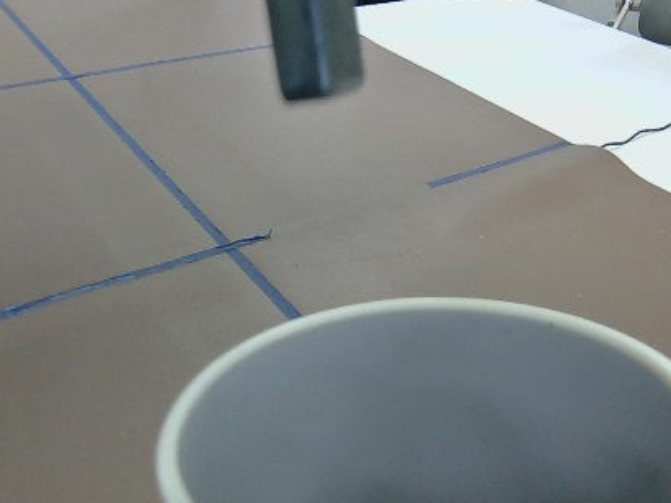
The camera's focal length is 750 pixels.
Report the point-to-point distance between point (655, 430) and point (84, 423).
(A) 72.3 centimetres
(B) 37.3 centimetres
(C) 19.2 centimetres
B
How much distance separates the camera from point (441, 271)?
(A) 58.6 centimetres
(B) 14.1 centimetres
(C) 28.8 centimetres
A
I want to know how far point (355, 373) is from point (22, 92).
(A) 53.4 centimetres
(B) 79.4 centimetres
B
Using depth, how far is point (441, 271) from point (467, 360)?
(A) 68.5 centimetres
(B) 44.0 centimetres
B
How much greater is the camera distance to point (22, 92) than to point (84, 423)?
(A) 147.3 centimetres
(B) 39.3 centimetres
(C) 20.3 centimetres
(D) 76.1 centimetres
B
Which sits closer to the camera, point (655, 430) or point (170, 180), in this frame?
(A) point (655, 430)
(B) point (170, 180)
A
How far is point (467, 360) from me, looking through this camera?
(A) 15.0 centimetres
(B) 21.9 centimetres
A
